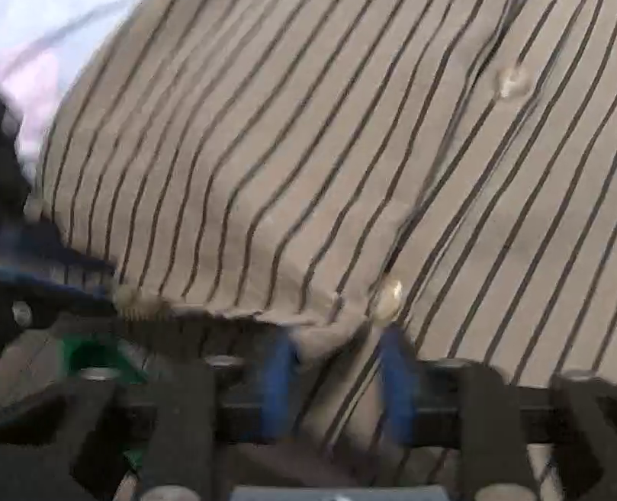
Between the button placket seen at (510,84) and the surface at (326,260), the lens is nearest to the surface at (326,260).
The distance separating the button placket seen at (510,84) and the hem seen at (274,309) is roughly 12.2 cm.
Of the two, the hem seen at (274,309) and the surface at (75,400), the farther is the hem seen at (274,309).
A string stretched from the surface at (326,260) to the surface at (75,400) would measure 10.7 cm.
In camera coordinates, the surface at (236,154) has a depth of 18.7 cm.
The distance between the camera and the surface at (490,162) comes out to 19.2 cm.
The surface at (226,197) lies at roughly 18.2 cm from the camera.
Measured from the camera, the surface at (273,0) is 20.8 cm away.
